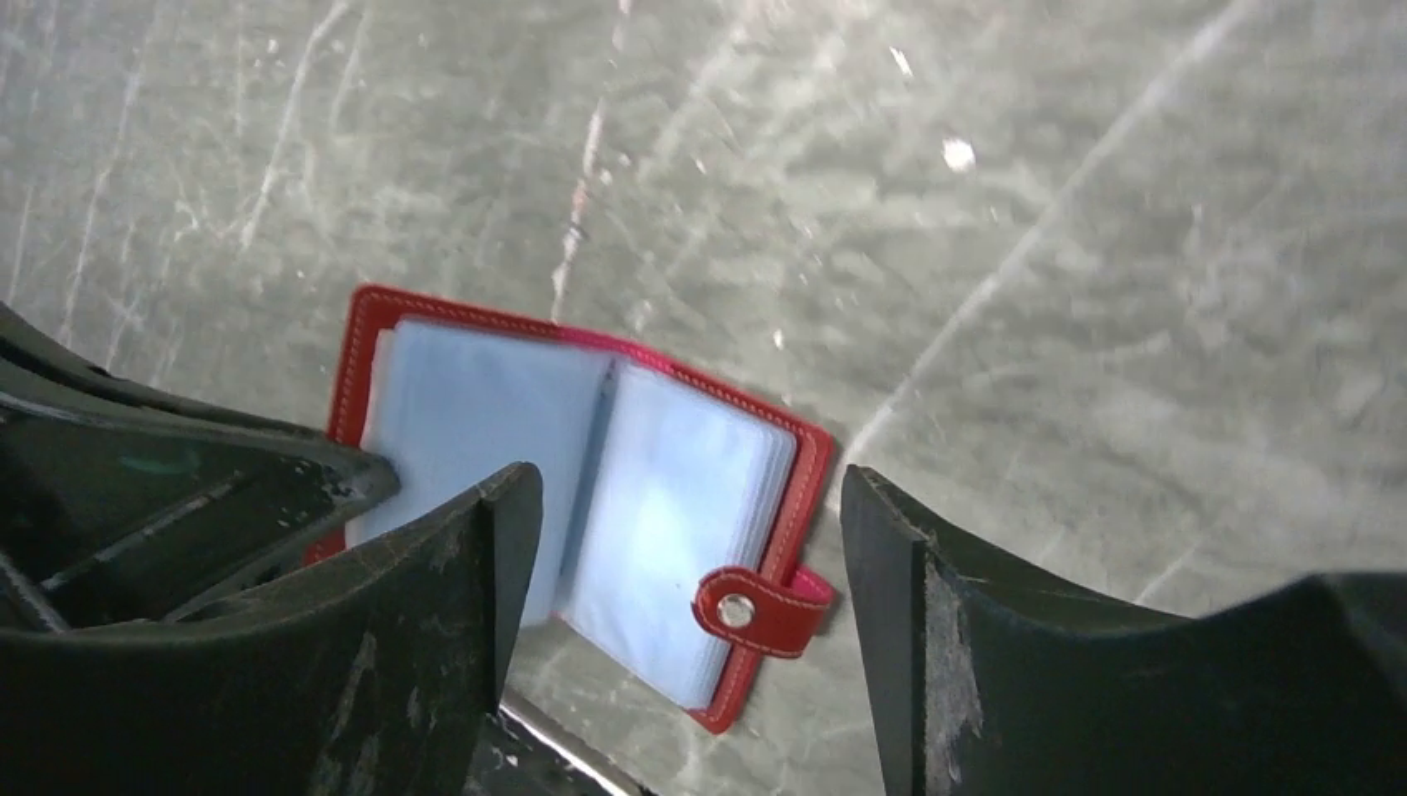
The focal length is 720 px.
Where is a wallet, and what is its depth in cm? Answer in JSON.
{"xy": [686, 468], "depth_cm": 21.8}
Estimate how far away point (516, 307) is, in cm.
26.0
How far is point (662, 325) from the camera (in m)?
0.23
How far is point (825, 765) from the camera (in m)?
0.21
